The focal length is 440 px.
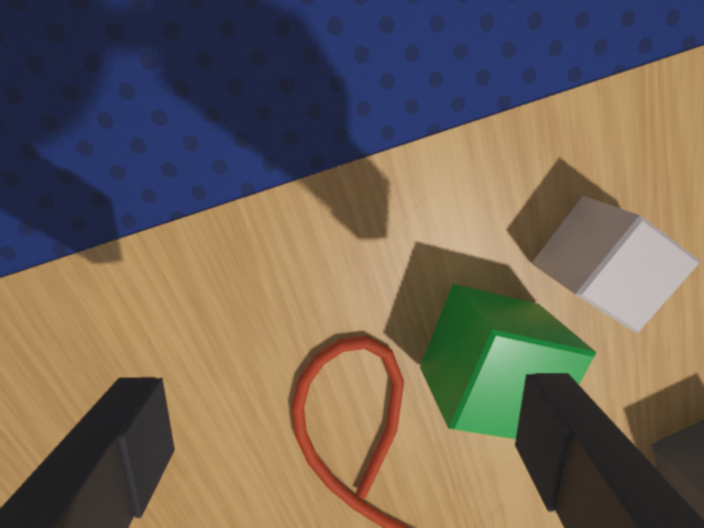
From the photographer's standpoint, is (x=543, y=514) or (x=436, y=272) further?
(x=543, y=514)

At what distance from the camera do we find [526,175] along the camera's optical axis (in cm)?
17.0

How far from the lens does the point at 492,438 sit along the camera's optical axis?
0.710 ft

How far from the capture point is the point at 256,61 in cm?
14.5

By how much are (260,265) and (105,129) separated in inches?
2.75

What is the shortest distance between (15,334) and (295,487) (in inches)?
5.41

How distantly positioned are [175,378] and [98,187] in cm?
8.2

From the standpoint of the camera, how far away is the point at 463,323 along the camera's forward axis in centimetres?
16.4

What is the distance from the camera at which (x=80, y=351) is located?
17.3 centimetres

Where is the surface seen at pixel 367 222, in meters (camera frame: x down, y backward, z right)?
(-0.016, -0.169, 0.006)

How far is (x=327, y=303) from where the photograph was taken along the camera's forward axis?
17.9 cm

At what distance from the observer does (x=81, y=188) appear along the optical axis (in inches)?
5.99

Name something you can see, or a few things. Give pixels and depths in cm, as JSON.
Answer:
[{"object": "block", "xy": [494, 358], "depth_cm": 14.7}]

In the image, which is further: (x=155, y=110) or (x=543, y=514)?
(x=543, y=514)

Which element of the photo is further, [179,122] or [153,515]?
[153,515]

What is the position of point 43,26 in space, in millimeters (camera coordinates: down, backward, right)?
(-73, -134, -95)

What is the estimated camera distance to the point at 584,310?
0.196m

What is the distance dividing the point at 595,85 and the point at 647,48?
2.2 cm
